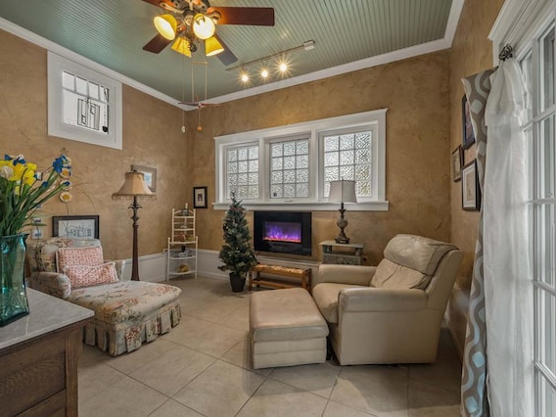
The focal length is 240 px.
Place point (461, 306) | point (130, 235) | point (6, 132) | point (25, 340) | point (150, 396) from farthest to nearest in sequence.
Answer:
point (130, 235) → point (6, 132) → point (461, 306) → point (150, 396) → point (25, 340)

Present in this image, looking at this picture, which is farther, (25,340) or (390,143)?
(390,143)

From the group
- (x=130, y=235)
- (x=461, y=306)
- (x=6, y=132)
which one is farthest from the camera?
(x=130, y=235)

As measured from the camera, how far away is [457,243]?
7.84 feet

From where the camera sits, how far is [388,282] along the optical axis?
2272 mm

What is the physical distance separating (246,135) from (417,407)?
386 centimetres

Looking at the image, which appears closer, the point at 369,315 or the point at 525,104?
the point at 525,104

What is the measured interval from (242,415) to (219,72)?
3839 millimetres

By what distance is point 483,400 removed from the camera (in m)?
1.23

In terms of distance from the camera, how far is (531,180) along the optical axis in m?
1.16

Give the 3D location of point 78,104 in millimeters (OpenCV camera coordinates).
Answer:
(-2678, -1406, 3328)

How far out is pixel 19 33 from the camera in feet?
8.84

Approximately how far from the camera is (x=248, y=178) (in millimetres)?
4296

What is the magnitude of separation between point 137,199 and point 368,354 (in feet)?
12.4

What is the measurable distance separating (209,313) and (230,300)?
46 centimetres

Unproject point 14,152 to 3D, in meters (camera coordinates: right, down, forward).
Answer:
(-2.85, -0.61, 2.69)

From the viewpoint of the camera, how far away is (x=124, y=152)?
373 cm

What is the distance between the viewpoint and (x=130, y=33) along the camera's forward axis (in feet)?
8.99

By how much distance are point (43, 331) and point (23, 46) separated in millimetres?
3576

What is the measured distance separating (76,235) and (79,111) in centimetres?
168

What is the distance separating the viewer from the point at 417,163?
2928 mm

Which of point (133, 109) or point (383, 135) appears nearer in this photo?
point (383, 135)

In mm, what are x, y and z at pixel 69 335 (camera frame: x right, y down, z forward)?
(-747, 456, 890)
